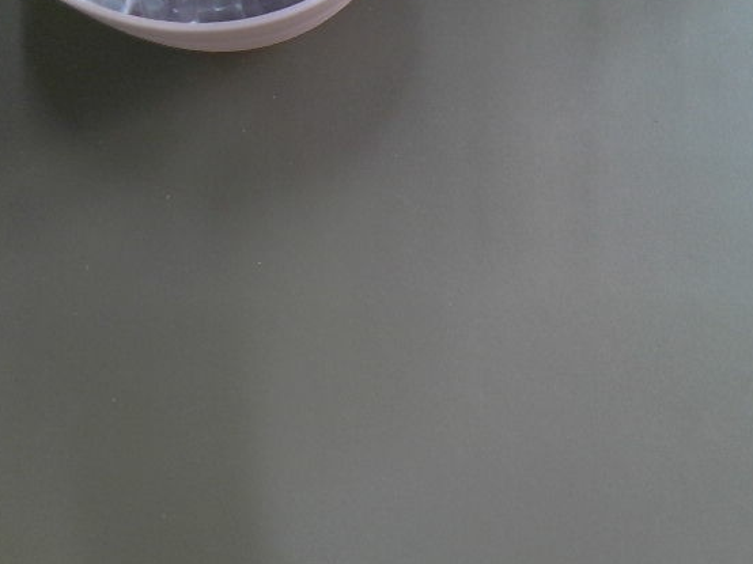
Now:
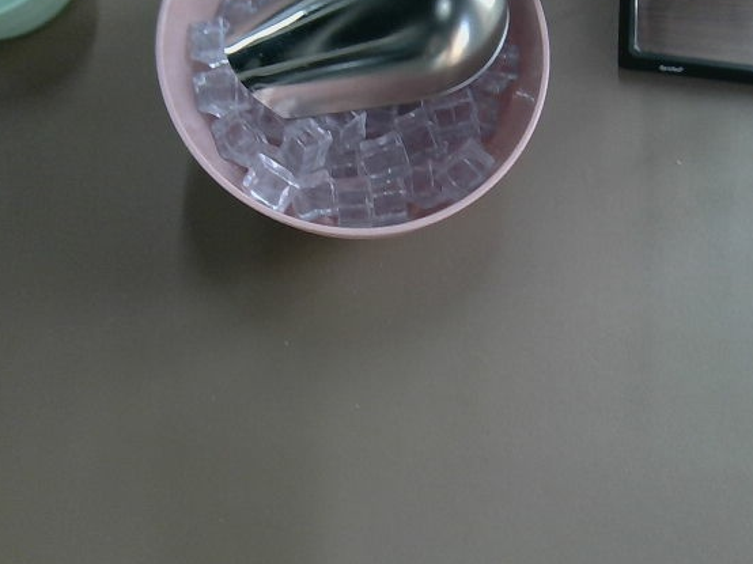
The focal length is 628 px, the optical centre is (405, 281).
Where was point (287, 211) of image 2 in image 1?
[132, 12]
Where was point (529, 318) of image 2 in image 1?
[454, 149]
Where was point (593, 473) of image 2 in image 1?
[533, 317]
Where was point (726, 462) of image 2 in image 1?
[679, 294]
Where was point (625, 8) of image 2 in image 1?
out of view
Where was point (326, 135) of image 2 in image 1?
out of view
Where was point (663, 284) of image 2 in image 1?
[607, 99]
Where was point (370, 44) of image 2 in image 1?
out of view
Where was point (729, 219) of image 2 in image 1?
[681, 18]
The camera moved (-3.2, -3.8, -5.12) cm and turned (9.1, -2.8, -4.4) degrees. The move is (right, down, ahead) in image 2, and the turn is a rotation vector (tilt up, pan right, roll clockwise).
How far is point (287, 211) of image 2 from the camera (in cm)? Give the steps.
Same point in image 1: (132, 12)
Lens distortion: small
Without the rotation = (132, 12) rotated by (-9.1, 2.8, 4.4) degrees = (197, 110)
Disparity in y = 110 - 211 = -101 px
Pixels from centre = 110 - 281 = -171 px
Depth = (focal length * move down - pixels from centre * move ahead) / disparity = (628 * (-3.8) - (-171) * (-5.12)) / (-101) = (-2386.4 - 875.52) / (-101) = -3261.92 / (-101) = 32.3 cm
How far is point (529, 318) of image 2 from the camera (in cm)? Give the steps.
Same point in image 1: (454, 149)
Lens distortion: small
Without the rotation = (454, 149) rotated by (-9.1, 2.8, 4.4) degrees = (490, 255)
Disparity in y = 255 - 318 = -63 px
Pixels from centre = 255 - 281 = -26 px
Depth = (focal length * move down - pixels from centre * move ahead) / disparity = (628 * (-3.8) - (-26) * (-5.12)) / (-63) = (-2386.4 - 133.12) / (-63) = -2519.52 / (-63) = 40.0 cm
